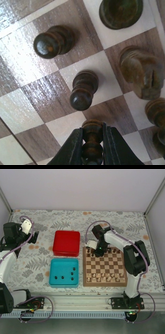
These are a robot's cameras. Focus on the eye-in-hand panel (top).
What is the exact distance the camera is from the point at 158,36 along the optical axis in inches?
3.01

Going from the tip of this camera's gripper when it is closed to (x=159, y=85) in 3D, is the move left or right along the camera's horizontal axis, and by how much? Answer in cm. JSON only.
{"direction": "right", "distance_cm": 1.8}

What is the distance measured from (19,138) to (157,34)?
12.0 centimetres

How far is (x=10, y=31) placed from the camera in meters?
0.087

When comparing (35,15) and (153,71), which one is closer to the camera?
(153,71)

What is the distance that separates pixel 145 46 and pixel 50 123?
0.265 ft

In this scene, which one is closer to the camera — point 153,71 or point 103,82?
point 153,71

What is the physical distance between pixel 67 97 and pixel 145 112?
0.170 ft

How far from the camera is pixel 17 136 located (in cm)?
11.6

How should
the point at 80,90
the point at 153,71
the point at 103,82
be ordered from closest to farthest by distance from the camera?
1. the point at 153,71
2. the point at 80,90
3. the point at 103,82

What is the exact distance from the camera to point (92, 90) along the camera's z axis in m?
0.074

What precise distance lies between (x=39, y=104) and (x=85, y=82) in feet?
0.138

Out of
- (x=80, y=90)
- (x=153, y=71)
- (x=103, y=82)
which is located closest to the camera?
(x=153, y=71)

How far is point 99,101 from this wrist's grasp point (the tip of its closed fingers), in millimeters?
23

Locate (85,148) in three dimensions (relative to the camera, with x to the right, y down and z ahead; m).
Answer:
(0.002, 0.036, 0.080)

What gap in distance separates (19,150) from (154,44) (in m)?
0.125

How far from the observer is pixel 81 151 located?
0.080 m

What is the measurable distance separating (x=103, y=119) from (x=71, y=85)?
3.2 cm

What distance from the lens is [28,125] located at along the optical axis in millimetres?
111

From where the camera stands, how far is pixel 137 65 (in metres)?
0.053

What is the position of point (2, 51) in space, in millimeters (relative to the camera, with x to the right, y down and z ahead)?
(-48, -18, 92)

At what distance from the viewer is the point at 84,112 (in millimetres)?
100

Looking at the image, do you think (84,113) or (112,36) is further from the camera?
(84,113)

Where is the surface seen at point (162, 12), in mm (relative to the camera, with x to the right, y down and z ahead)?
(41, -36, 72)

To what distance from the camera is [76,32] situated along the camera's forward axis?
8.2 cm

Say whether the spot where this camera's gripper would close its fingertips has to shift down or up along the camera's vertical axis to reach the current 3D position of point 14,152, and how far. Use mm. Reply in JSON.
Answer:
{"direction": "down", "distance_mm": 23}

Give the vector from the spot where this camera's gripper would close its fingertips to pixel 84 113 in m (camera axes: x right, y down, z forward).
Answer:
(-0.007, -0.014, 0.006)
